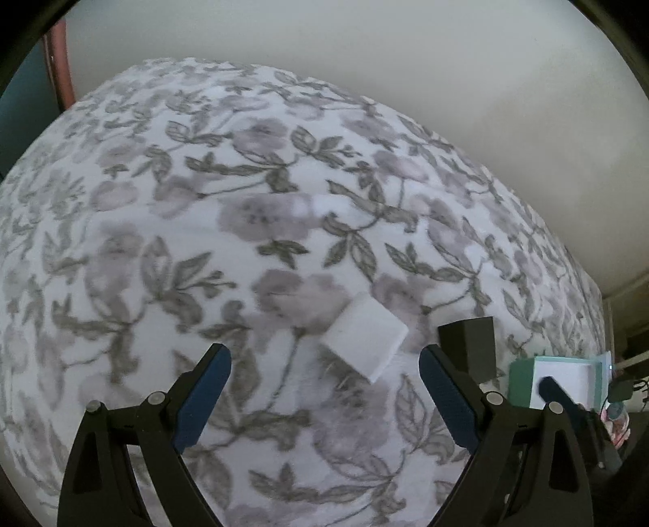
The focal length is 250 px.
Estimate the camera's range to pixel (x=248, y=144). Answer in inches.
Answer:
Around 8.4 in.
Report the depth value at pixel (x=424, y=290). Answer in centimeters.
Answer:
The camera is 18.9 cm from pixel (x=424, y=290).
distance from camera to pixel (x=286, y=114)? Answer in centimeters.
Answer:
Approximately 24.4 cm.
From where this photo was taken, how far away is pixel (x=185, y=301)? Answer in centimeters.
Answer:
Roughly 14.6 cm from the viewpoint.
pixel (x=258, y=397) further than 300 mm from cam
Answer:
nope
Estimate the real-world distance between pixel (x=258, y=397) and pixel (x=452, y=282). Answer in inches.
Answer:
About 7.0 in, straight-line.
